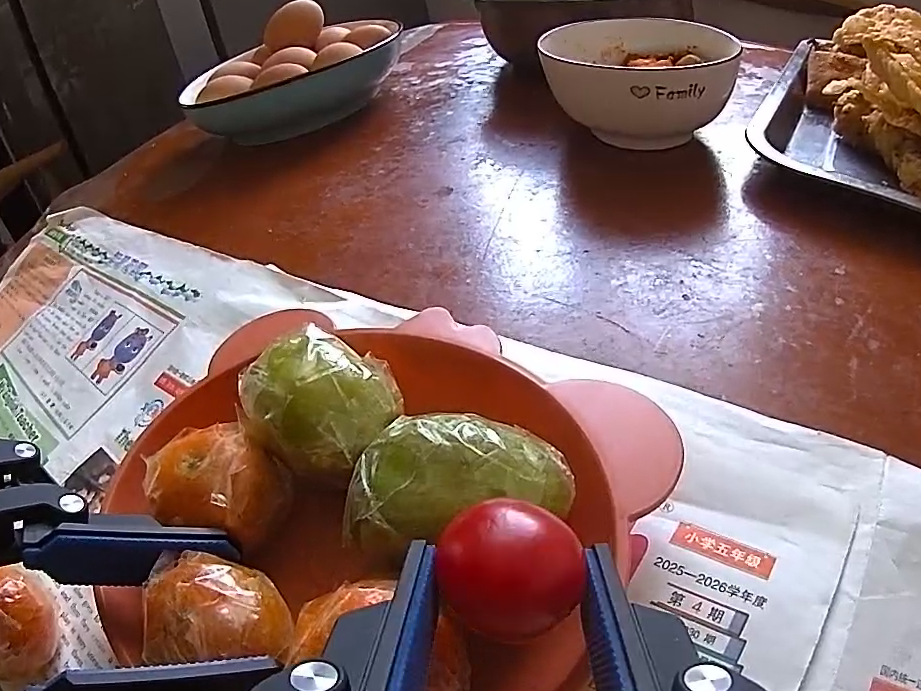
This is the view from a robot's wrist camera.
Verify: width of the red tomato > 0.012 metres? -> yep
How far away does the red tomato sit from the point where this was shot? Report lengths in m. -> approx. 0.109 metres
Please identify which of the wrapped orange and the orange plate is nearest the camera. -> the wrapped orange
